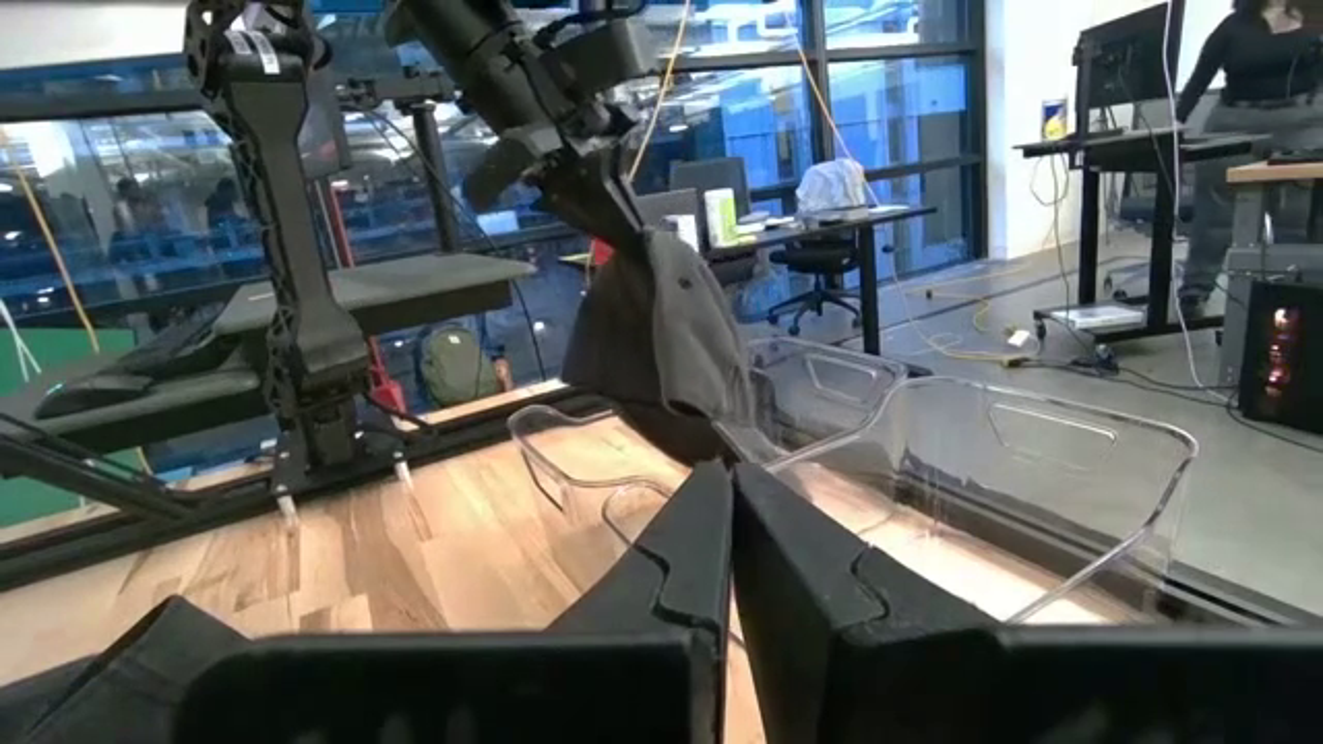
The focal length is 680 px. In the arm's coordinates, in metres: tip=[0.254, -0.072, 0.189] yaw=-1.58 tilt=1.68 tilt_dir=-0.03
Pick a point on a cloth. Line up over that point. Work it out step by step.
Cloth: pixel (654, 354)
Going straight down, the gripper lands: below the image
Error right in the image: about -0.029 m
Error up in the image: about 0.298 m
Image right, in the arm's axes = (cos(yaw), sin(yaw)) = (cos(-1.58), sin(-1.58)) = (-0.009, -1.000)
Image up, in the arm's axes = (-sin(yaw), cos(yaw)) = (1.000, -0.009)
Move = error right * image right + error up * image up = -0.029 * (-0.009, -1.000) + 0.298 * (1.000, -0.009) = (0.298, 0.026) m
Goal = tip + move = (0.254, -0.072) + (0.298, 0.026) = (0.552, -0.046) m
Length of the move = sqrt(0.298^2 + 0.026^2) = 0.299 m
Lined up already (within 0.02 m)? 0.299 >= 0.02, so no
